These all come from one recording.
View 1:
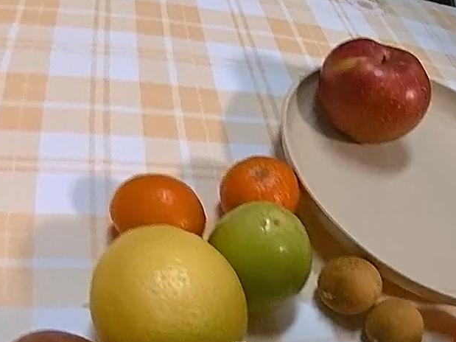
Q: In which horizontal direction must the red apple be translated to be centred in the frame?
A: left
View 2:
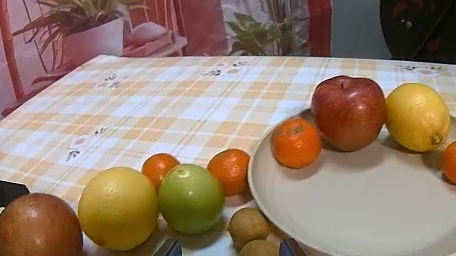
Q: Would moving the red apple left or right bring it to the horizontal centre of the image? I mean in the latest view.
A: left
